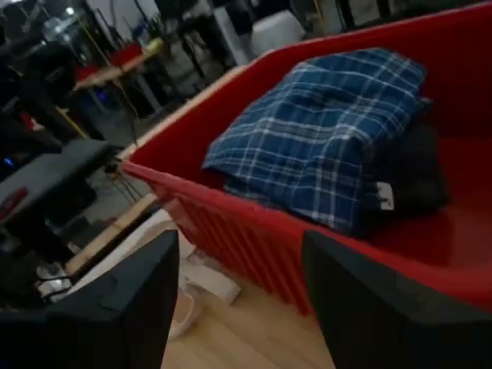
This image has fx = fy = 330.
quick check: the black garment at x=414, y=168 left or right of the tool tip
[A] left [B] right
B
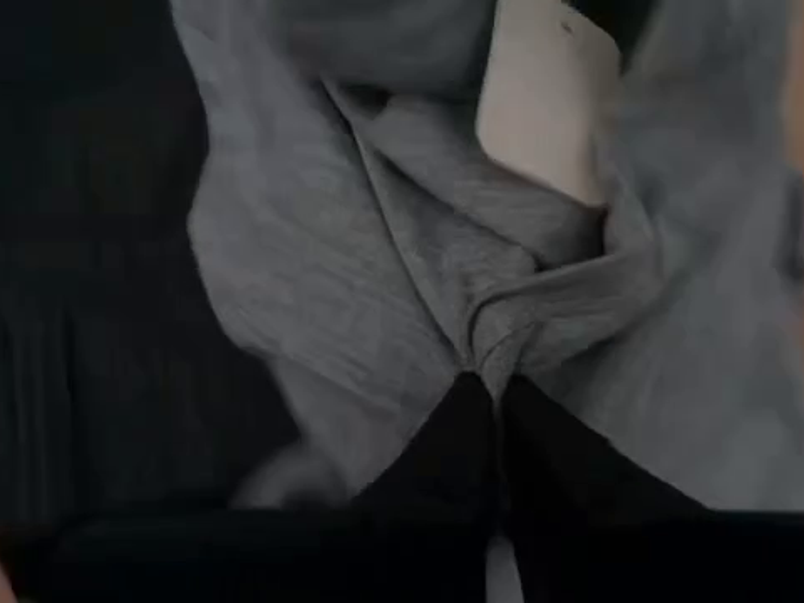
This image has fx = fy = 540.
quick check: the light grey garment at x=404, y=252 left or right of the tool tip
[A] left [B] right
A
